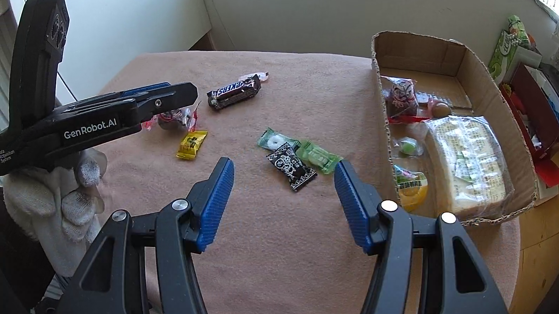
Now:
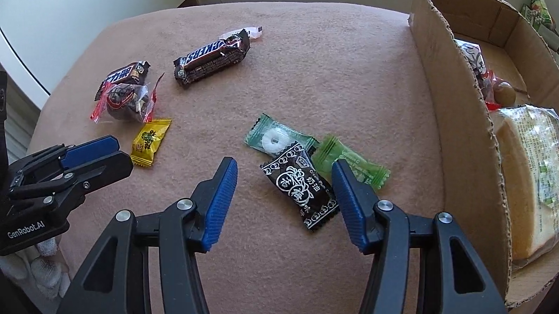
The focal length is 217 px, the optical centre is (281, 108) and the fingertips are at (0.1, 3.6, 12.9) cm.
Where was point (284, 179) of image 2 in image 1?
[279, 161]
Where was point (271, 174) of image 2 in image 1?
[272, 160]
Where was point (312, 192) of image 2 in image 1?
[295, 168]
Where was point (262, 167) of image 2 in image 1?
[267, 156]
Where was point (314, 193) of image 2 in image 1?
[296, 168]
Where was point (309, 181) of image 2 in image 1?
[293, 162]
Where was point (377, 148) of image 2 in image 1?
[336, 147]
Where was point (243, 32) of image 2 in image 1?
[255, 76]
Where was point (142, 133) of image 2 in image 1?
[187, 138]
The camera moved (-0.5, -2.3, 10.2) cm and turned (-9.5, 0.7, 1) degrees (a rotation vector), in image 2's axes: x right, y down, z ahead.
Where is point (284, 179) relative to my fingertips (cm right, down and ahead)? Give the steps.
Match in image 1: (279, 161)
Lens distortion: small
Corrected for the turn = (279, 161) rotated by (9.5, -0.7, -1) degrees = (277, 124)
Disparity in y = 124 − 179 = -55 px
Pixels from centre = 124 − 108 = 16 px
Depth = (focal length × move down − pixels from centre × move ahead) ÷ disparity = (217 × (-2.3) − 16 × 10.2) ÷ (-55) = (-499.1 − 163.2) ÷ (-55) = -662.3 ÷ (-55) = 12.0 cm
Right of the camera ≈ 0.2 cm
Down from the camera ≈ 4.1 cm
Offset = (right, down, depth) − fingertips = (0.2, 4.1, 12.0) − (0.1, 3.6, 12.9) = (0.1, 0.5, -0.9) cm
Between the fingers? yes
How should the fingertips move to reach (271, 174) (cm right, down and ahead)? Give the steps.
Match in image 1: (272, 160)
Lens distortion: small
Corrected for the turn = (272, 160) rotated by (9.5, -0.7, -1) degrees = (270, 123)
Disparity in y = 123 − 174 = -51 px
Pixels from centre = 123 − 108 = 15 px
Depth = (focal length × move down − pixels from centre × move ahead) ÷ disparity = (217 × (-2.3) − 15 × 10.2) ÷ (-51) = (-499.1 − 153) ÷ (-51) = -652.1 ÷ (-51) = 12.8 cm
Right of the camera = (x − centre x) × depth ÷ focal length = (271 − 281) × 12.8 ÷ 217 = -0.6 cm
Down from the camera = (y − centre y) × depth ÷ focal length = (174 − 108) × 12.8 ÷ 217 = 3.9 cm
Offset = (right, down, depth) − fingertips = (-0.6, 3.9, 12.8) − (0.1, 3.6, 12.9) = (-0.7, 0.3, -0.1) cm
Between the fingers? yes
